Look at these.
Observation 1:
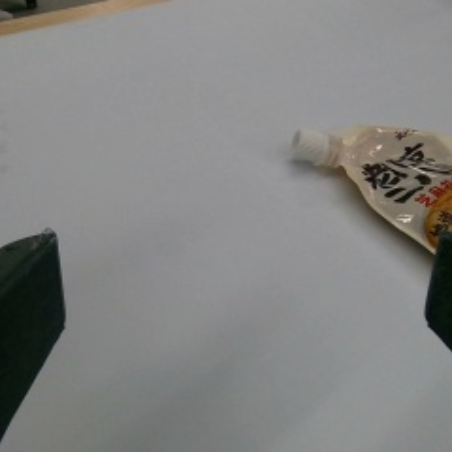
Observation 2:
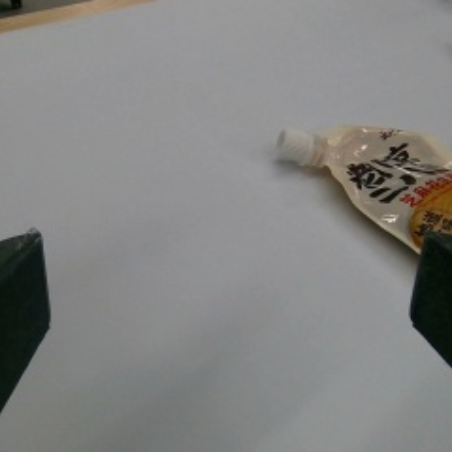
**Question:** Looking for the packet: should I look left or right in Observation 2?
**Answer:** right

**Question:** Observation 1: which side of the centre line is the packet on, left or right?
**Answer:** right

